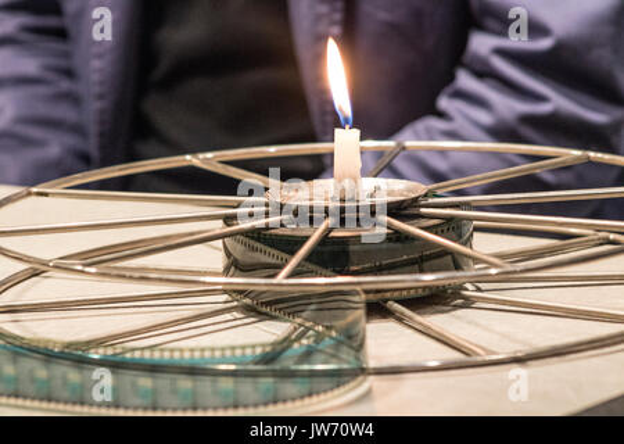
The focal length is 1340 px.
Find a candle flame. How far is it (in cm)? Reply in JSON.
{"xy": [339, 83], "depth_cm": 67.6}
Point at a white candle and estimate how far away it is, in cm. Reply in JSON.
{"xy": [343, 135], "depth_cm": 66.0}
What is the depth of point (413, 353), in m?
0.593
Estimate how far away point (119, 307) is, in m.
0.662
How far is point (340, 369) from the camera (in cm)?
54.5
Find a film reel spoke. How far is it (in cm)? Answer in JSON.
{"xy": [147, 196], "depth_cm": 74.7}
